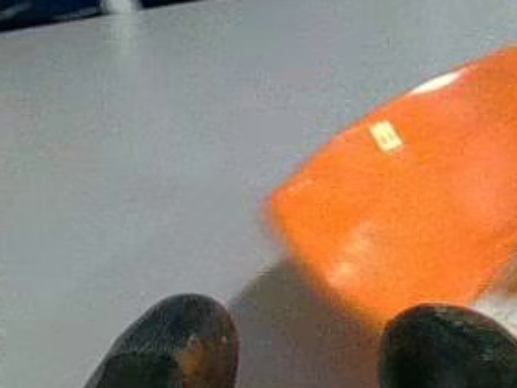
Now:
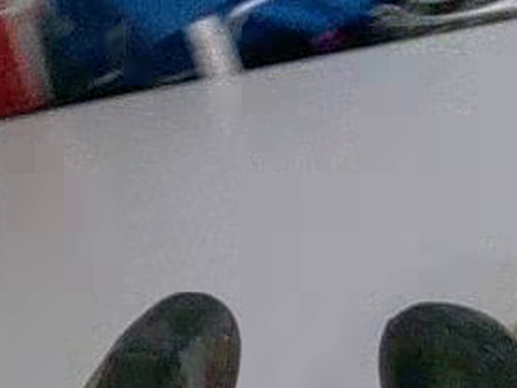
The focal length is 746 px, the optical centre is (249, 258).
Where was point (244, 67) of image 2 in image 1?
[148, 4]
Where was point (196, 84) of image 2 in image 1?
[98, 20]
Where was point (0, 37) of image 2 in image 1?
out of view
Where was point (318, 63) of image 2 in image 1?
[219, 3]
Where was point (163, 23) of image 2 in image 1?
out of view
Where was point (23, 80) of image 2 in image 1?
out of view
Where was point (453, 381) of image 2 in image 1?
on the gripper
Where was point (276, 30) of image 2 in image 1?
out of view
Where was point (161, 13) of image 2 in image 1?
out of view
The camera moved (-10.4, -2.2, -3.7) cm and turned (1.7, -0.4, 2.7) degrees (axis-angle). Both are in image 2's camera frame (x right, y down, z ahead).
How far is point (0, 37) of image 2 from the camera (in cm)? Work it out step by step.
Match in image 1: out of view, so can't triangulate
Depth by eye ≈ 80.3 cm
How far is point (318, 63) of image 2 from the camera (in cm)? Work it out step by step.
Match in image 1: (219, 3)
Lens distortion: small
Without the rotation = (219, 3) rotated by (-1.7, 0.4, -2.7) degrees = (213, 29)
Shift in x = 213 − 318 = -105 px
Pixels from centre = 213 − 249 = -36 px
Depth = (focal length × move right − pixels from centre × move ahead) / shift = (746 × (-10.4) − (-36) × (-3.7)) / (-105) = (-7758.4 − 133.2) / (-105) = -7891.6 / (-105) = 75.2 cm
